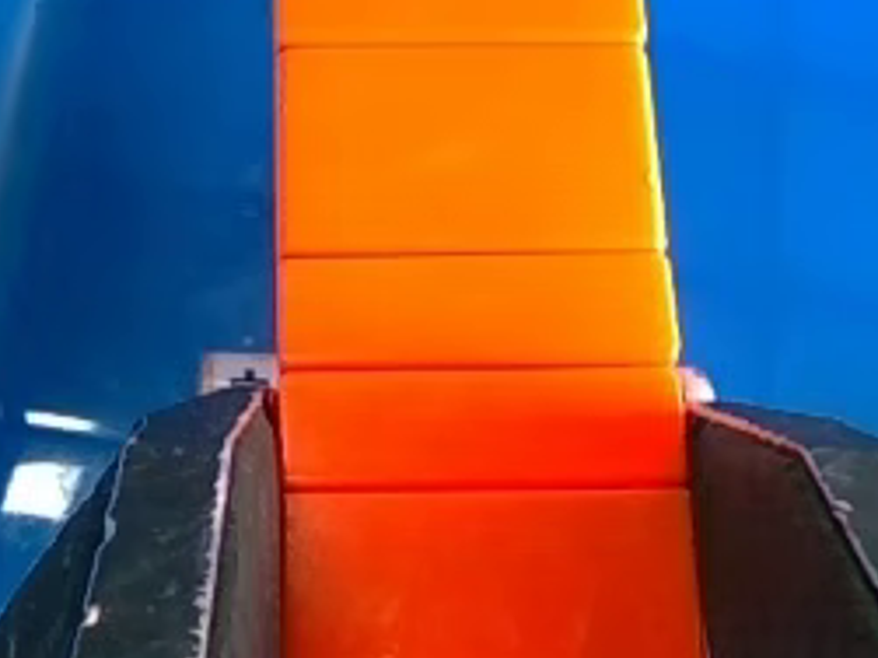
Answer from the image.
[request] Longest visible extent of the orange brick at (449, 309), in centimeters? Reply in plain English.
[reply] Physically, the orange brick at (449, 309) is about 3.0 cm in length.
